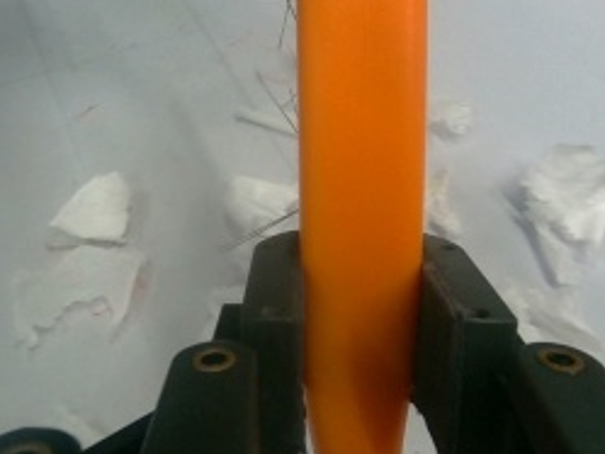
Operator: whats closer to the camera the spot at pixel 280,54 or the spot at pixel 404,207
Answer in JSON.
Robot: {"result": "spot at pixel 404,207"}
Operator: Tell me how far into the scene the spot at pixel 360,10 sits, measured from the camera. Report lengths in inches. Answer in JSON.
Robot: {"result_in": 3.2}
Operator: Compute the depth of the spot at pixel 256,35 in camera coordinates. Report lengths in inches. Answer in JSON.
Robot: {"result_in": 12.5}
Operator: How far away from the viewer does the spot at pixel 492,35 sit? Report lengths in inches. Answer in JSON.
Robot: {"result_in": 12.8}
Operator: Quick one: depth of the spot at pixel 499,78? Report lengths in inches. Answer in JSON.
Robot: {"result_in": 11.9}
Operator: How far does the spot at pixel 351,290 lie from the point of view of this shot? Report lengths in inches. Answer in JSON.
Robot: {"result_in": 3.5}
